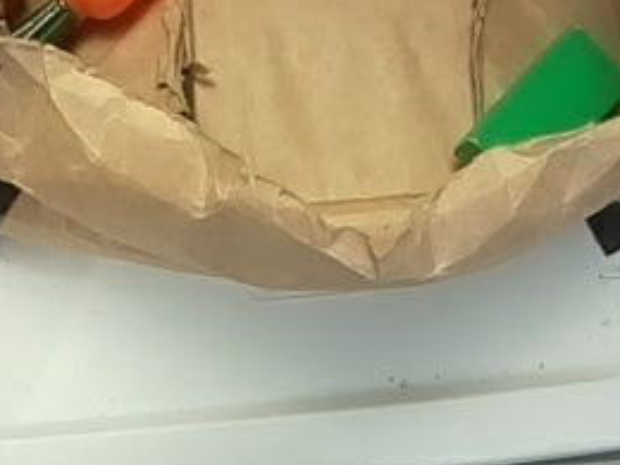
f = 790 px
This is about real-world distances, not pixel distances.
Q1. how far apart point (213, 175) and point (110, 423)
Use a full sentence.
A1. Point (110, 423) lies at a distance from point (213, 175) of about 13.4 cm.

Q2. Estimate the distance from the camera to point (213, 175). Use a full sentence.
A2. From the look of it, point (213, 175) is 17.1 cm from the camera.

Q3. Can you tell how far point (435, 8) is from the camera? Use a full sentence.
A3. From the look of it, point (435, 8) is 30.3 cm from the camera.

Q4. I'm checking: point (110, 423) further than 10 cm from the camera?
A4. Yep

Q5. How far is point (89, 323) from me, looking through this camera? Use a full sentence.
A5. Seen from the camera, point (89, 323) lies at a depth of 27.1 cm.

